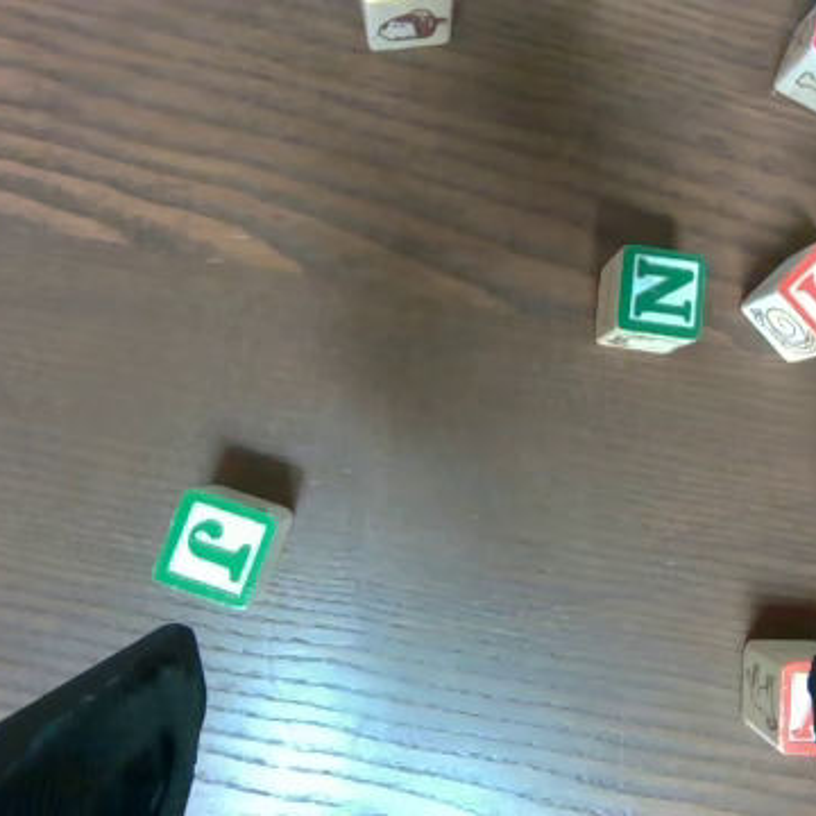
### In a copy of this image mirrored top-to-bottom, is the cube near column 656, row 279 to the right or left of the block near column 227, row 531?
Right.

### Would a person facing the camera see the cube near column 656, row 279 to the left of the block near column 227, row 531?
Yes.

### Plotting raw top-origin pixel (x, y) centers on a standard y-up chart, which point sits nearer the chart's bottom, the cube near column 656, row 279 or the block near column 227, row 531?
The cube.

